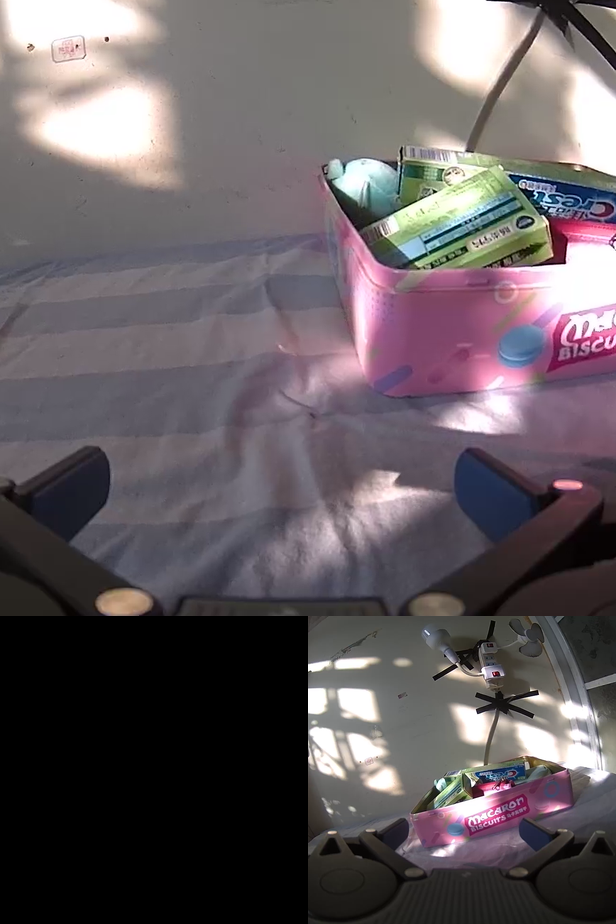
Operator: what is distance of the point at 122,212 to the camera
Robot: 50.7 cm
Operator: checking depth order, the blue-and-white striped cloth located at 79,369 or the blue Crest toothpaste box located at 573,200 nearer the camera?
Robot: The blue-and-white striped cloth
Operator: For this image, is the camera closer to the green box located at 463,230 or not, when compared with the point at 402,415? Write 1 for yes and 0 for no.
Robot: 0
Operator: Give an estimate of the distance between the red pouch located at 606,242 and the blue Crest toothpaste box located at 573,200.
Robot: 9.1 cm
